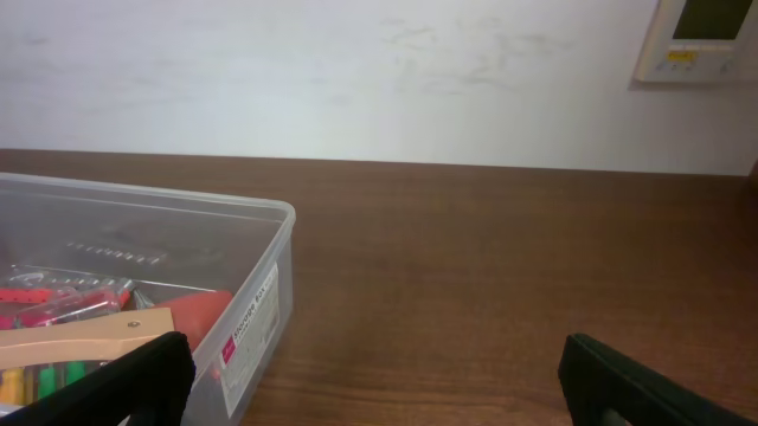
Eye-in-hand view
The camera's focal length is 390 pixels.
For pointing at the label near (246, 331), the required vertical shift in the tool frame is down.
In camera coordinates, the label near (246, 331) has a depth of 22 cm.
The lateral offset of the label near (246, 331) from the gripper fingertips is 8 cm to the left.
